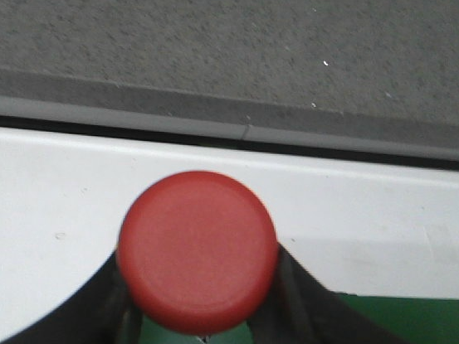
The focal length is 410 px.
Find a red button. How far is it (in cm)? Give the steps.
Position in the image: (196, 254)
Opposite edges: (122, 227), (271, 277)
Apparent span = √((271 − 122)² + (277 − 227)²) = 157 px
Real span ≈ 3.4 cm
Distance from the camera = focal length × real span ÷ apparent span = 410 × 3.4 ÷ 157 = 8.9 cm
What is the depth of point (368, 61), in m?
0.45
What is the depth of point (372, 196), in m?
0.48
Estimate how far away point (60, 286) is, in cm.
36.8
